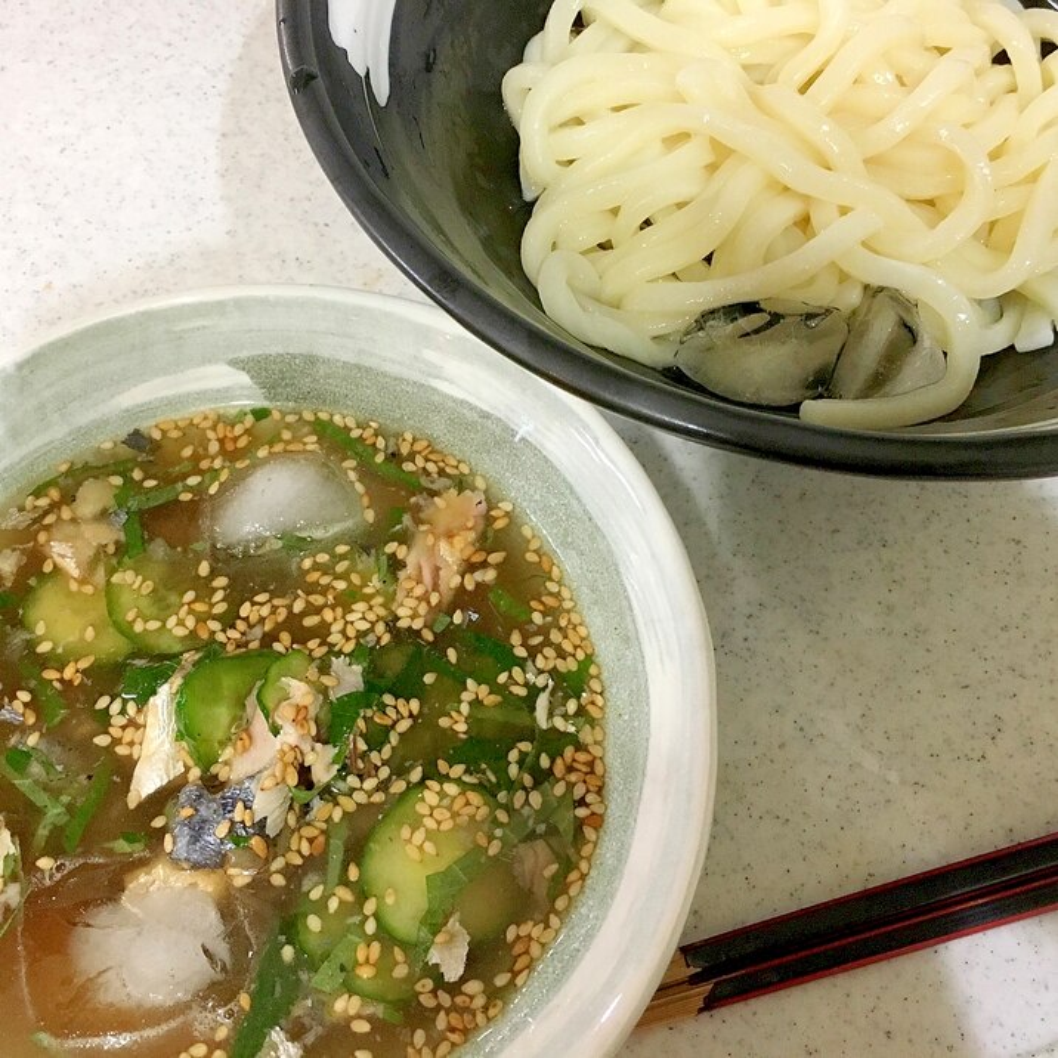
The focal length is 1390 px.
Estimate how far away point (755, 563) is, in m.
0.27
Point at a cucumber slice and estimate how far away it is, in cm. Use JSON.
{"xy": [414, 874], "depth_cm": 23.9}
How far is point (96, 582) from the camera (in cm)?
26.2
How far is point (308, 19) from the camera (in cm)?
22.3
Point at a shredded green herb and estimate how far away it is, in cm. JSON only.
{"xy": [367, 455], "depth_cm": 27.3}
